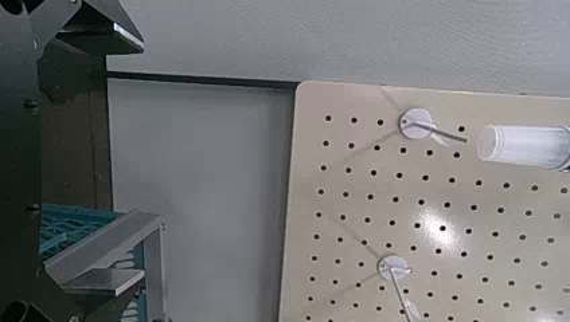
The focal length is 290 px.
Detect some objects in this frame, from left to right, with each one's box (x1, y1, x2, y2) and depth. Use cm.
- teal plastic basket: [39, 204, 147, 322], 26.1 cm
- beige pegboard: [280, 82, 570, 322], 33.5 cm
- white pegboard hook: [378, 255, 421, 322], 35.3 cm
- white pegboard hook: [399, 107, 468, 146], 31.8 cm

